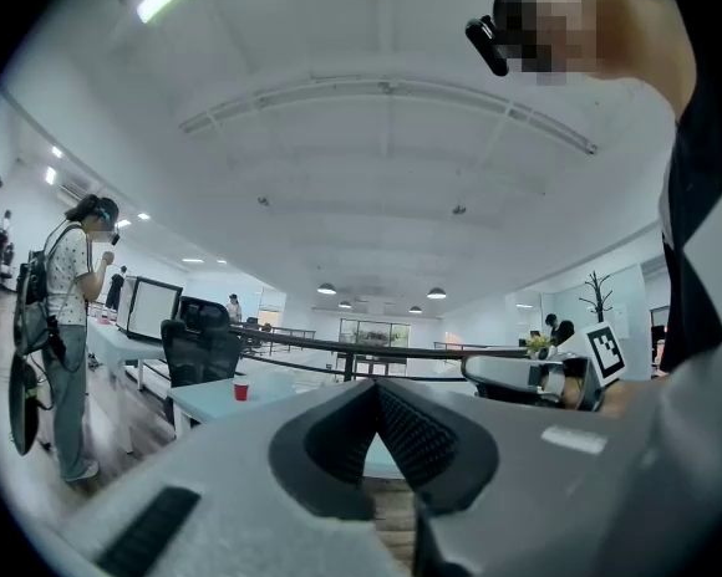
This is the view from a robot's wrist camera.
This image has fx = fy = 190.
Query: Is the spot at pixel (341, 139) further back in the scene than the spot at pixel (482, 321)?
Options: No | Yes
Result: No
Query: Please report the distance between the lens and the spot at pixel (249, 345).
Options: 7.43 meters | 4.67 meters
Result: 4.67 meters
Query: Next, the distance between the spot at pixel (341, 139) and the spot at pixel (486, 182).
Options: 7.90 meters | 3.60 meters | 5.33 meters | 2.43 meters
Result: 2.43 meters
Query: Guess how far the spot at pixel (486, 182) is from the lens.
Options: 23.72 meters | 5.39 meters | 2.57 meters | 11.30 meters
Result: 2.57 meters
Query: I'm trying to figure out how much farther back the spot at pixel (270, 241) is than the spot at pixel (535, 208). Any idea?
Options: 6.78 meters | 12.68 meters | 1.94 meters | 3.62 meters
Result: 1.94 meters
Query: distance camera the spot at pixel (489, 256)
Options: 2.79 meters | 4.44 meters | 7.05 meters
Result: 4.44 meters
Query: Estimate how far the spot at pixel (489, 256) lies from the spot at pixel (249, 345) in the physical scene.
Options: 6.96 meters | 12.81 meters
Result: 6.96 meters
